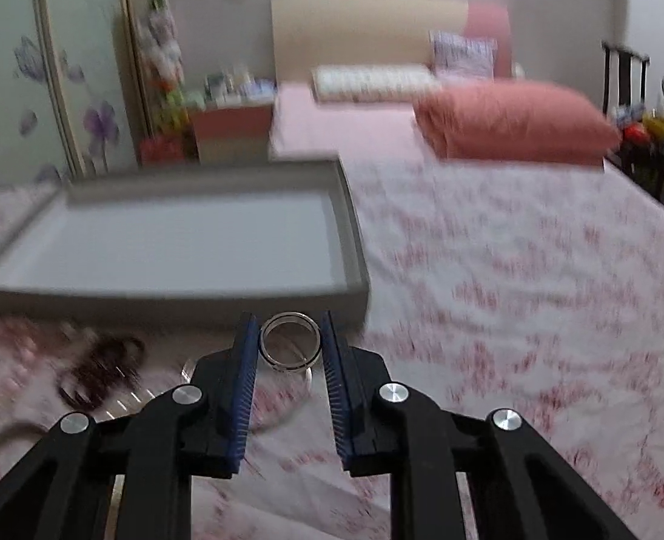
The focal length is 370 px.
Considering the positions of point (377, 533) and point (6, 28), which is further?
point (6, 28)

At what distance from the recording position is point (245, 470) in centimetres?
16.2

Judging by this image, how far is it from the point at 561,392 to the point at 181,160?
204.6cm

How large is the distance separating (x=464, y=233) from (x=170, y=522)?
1.045 ft

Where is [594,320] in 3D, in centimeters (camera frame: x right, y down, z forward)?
(20.0, 4.3, 23.1)

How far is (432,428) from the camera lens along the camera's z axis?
0.218ft

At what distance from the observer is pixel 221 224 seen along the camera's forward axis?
12.94 inches

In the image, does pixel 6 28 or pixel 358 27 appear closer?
pixel 6 28

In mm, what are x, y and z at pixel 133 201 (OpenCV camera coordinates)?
(-217, -72, 365)

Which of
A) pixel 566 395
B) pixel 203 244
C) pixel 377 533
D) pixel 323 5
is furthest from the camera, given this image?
pixel 323 5

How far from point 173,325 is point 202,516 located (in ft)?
0.41

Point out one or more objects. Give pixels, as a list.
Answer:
- silver bangle (289, 341)

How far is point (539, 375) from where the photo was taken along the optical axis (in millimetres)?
201

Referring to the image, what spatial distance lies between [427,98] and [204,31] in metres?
1.40

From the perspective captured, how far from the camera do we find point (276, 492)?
154 mm

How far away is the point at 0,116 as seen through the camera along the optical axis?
83.1 centimetres

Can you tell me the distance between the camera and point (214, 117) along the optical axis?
5.828 ft

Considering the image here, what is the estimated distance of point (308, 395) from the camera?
19.8cm
